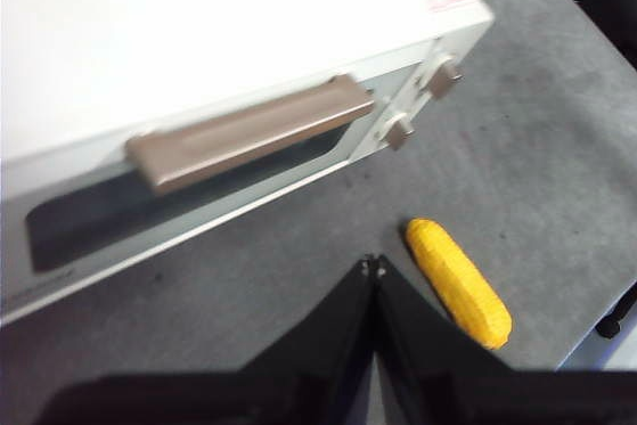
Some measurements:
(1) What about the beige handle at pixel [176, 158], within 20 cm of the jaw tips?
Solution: Yep
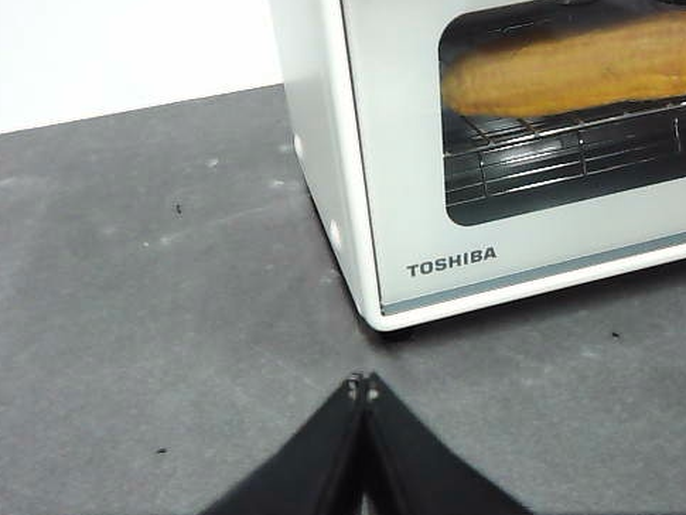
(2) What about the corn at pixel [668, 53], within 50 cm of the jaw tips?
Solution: Yep
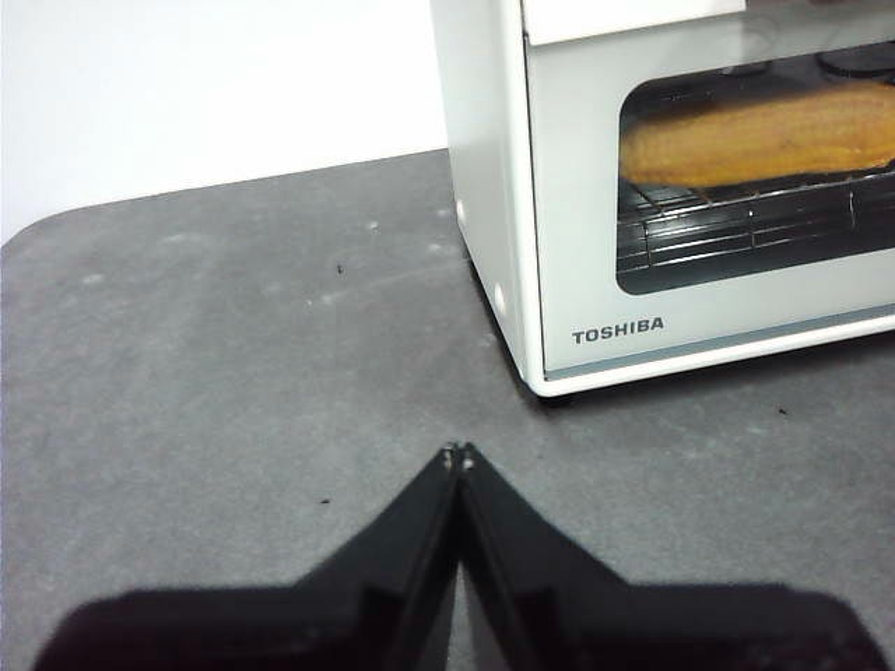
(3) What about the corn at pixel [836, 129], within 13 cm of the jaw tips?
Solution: Nope
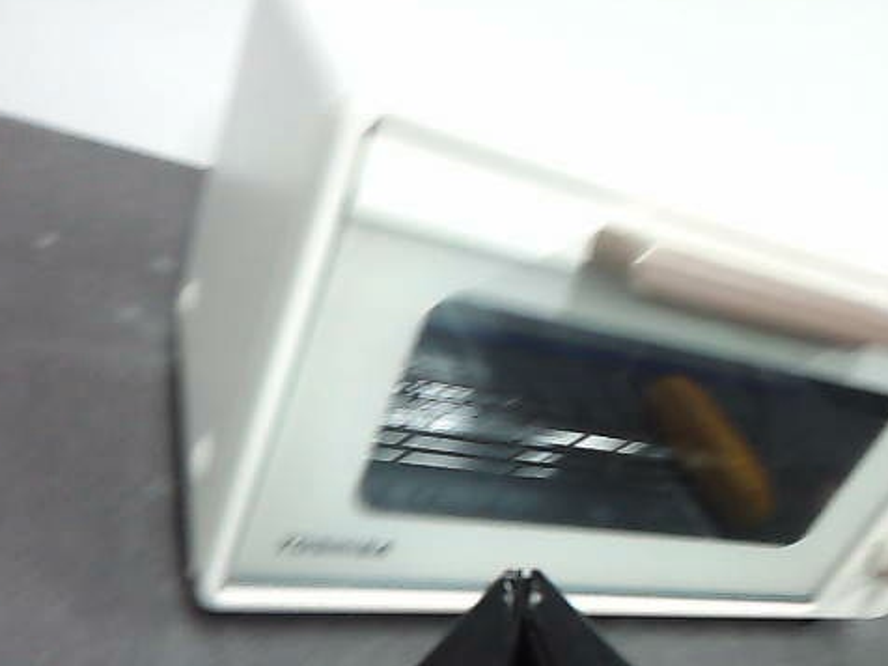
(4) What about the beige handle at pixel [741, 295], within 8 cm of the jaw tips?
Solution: Nope
